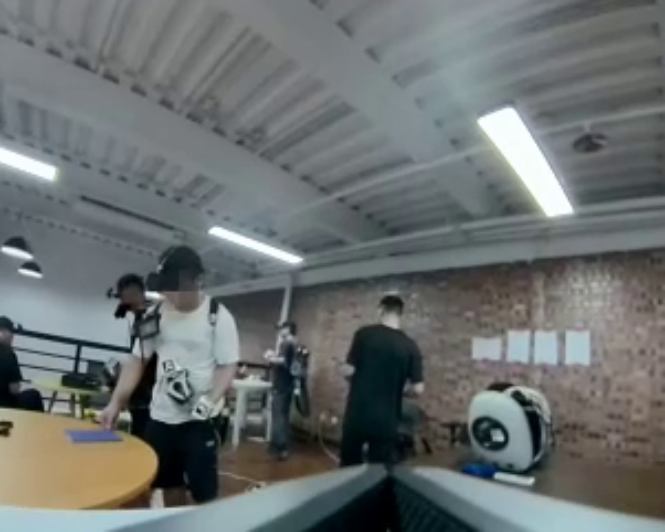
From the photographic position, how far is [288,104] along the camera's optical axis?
93.60 inches

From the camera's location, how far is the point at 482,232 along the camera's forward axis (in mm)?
2966

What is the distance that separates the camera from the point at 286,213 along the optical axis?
3307 mm

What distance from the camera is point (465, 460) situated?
1.303 m

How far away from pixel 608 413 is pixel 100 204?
5.691 m

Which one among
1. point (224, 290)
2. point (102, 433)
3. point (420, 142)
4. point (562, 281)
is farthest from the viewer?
point (224, 290)

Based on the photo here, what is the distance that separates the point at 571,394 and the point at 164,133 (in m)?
3.876

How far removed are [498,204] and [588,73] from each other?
165.1 cm

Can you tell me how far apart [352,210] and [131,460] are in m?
3.243

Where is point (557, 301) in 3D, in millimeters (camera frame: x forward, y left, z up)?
(2531, -1980, -277)

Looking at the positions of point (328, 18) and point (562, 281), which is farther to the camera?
point (562, 281)

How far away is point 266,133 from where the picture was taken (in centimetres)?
274.5

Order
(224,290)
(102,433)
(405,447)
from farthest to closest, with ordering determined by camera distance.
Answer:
(224,290) > (405,447) > (102,433)

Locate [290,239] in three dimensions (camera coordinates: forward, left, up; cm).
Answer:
(496.3, 62.0, 39.5)

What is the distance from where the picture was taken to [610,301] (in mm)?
2196

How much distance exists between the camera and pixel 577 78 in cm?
155.0

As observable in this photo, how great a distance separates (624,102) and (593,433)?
2.450m

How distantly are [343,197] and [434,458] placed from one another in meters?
2.829

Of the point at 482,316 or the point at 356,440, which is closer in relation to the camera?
the point at 356,440

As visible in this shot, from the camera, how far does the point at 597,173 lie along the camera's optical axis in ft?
7.463

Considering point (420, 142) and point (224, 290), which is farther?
point (224, 290)

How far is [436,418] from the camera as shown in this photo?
2992 mm

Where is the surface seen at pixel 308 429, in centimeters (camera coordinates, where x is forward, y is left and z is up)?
(420.6, 37.2, -220.3)
